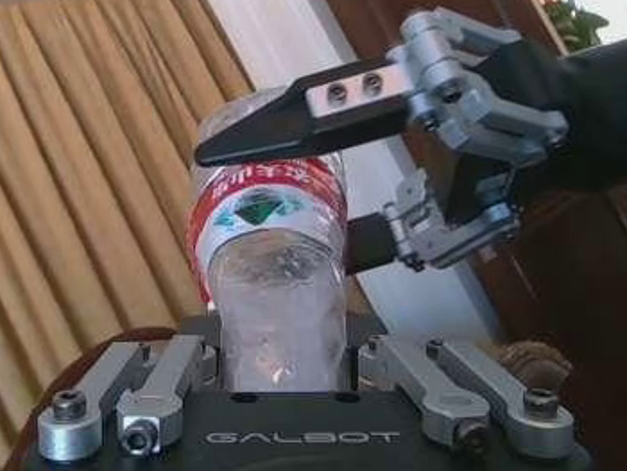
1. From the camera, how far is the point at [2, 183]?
Around 231 cm.
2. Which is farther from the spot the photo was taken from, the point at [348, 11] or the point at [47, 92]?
That would be the point at [47, 92].
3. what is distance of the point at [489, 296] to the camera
Roughly 220 cm from the viewpoint.
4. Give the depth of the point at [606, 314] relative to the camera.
I'd say 232 cm.
